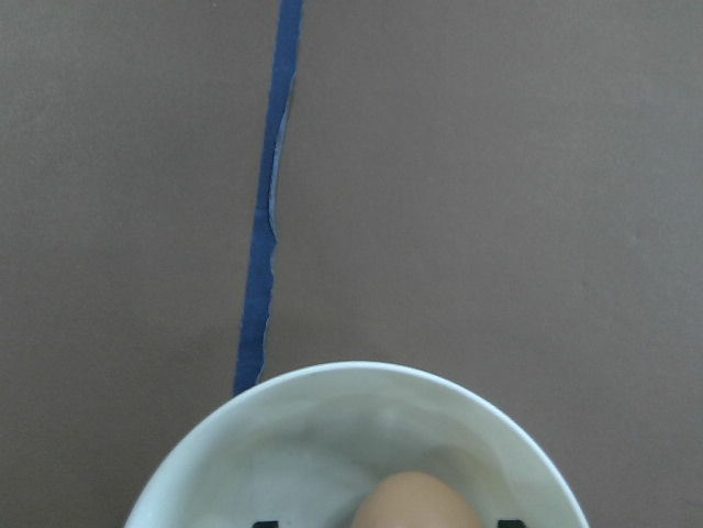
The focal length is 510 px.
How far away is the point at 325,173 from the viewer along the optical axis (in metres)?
0.20

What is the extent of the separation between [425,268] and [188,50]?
132 millimetres

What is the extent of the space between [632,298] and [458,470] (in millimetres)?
90

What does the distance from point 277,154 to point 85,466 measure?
130 mm

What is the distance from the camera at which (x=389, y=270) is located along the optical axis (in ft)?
0.62

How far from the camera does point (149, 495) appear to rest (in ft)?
0.50

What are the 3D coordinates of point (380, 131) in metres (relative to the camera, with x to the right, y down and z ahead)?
(0.011, -0.054, 0.203)

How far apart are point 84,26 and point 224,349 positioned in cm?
14.8

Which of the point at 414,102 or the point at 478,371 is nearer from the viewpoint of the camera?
the point at 478,371

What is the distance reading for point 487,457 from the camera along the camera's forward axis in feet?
0.56

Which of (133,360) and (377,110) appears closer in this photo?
(133,360)

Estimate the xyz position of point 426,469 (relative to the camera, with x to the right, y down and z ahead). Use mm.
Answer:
(26, 70, 178)

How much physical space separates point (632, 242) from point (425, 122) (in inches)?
3.62

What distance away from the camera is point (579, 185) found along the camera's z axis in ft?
0.66

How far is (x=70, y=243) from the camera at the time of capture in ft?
0.62

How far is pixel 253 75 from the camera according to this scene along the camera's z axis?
0.21 metres

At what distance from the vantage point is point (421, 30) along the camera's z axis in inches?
8.45

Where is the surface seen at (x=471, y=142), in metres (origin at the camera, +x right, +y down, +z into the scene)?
(0.047, -0.049, 0.203)

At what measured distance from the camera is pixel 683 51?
21.7 cm

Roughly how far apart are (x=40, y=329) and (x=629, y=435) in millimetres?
212

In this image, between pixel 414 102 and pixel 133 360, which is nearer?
pixel 133 360
